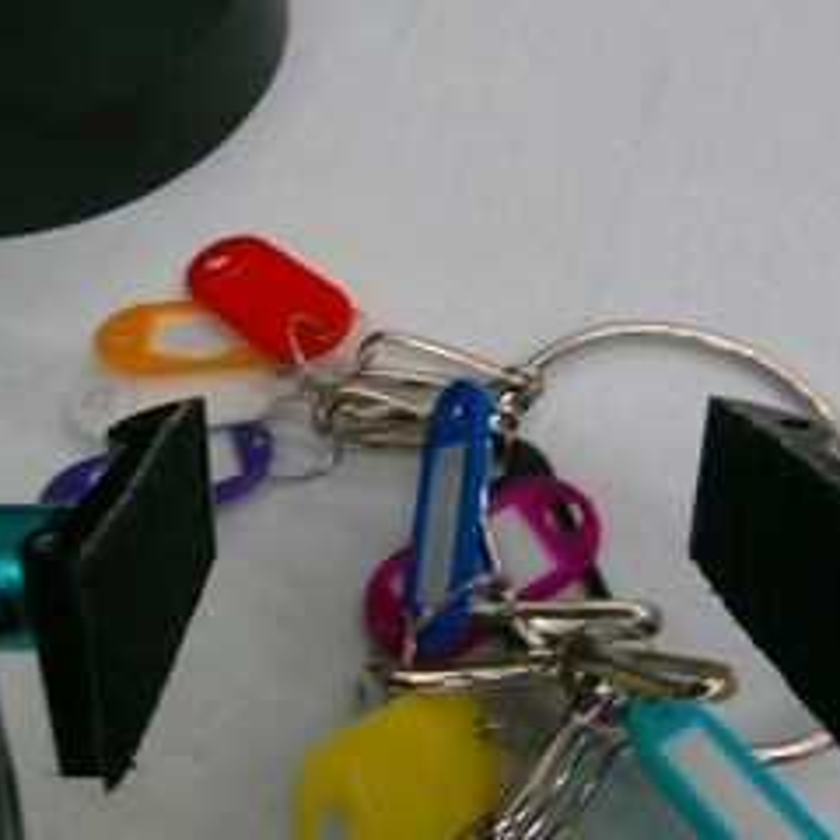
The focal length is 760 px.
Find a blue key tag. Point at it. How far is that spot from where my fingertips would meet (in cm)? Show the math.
Where the fingertips would meet: at (433, 478), depth ≈ 11.2 cm
Blue key tag: at (453, 449), depth ≈ 13.4 cm
Forward = object depth - fingertip depth = 13.4 - 11.2 = 2.2 cm
Right of the fingertips ≈ 0.5 cm
Down from the fingertips ≈ -0.3 cm
Distance = √(forward² + right² + down²) = √(2.2² + 0.5² + (-0.3)²) = 2.3 cm
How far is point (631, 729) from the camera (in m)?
0.117
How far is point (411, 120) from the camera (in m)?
0.199
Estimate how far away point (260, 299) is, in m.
0.164
